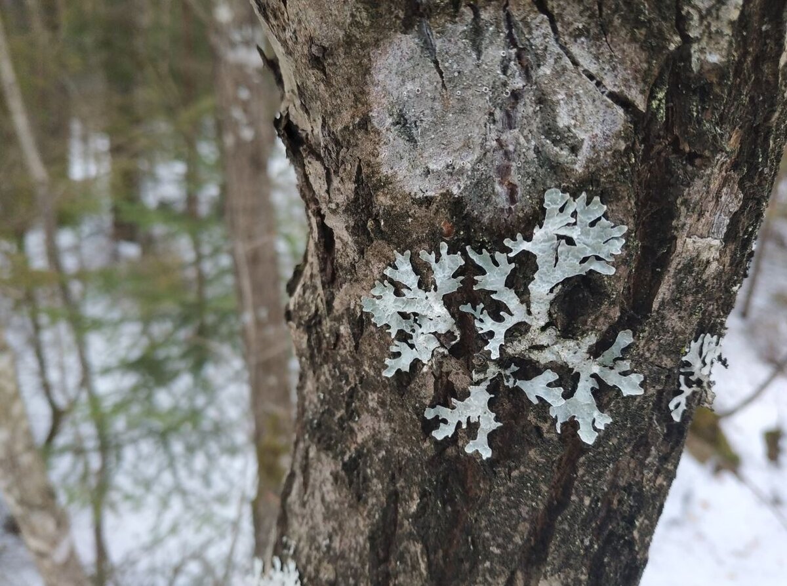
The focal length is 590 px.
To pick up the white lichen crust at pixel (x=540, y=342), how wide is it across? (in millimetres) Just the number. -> 70
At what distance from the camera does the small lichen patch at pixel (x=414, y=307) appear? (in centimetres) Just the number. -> 17.2
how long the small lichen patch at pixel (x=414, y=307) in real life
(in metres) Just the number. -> 0.041
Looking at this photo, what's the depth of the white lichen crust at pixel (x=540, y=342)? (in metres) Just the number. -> 0.165
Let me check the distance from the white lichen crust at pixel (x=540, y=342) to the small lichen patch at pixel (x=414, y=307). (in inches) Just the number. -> 1.5
